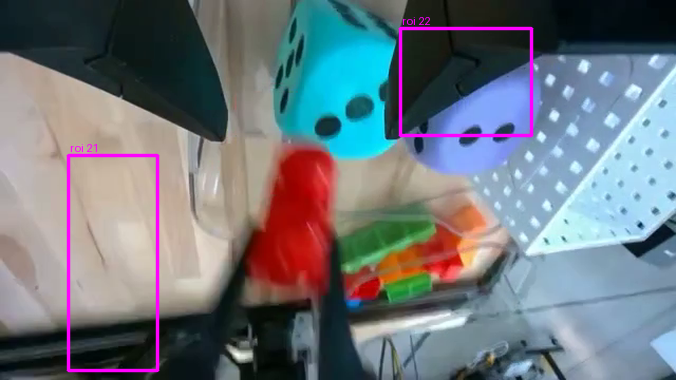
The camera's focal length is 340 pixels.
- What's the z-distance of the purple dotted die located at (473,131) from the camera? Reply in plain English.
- Along the camera's viewing axis, the purple dotted die located at (473,131) is 239 mm out.
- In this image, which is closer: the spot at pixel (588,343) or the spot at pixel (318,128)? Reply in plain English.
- In the comparison between the spot at pixel (588,343) and the spot at pixel (318,128), the closer to the camera is the spot at pixel (318,128).
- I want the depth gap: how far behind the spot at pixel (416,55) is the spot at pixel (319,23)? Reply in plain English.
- The depth gap between the spot at pixel (416,55) and the farther spot at pixel (319,23) is 112 mm.
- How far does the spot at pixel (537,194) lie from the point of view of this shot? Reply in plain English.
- Seen from the camera, the spot at pixel (537,194) lies at a depth of 284 mm.
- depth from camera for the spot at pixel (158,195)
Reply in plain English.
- From the viewpoint of this photo, the spot at pixel (158,195) is 318 mm away.
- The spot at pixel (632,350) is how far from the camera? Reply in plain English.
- The spot at pixel (632,350) is at a depth of 4984 mm.
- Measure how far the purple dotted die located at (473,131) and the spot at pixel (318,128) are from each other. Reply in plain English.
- The distance of the purple dotted die located at (473,131) from the spot at pixel (318,128) is about 111 mm.
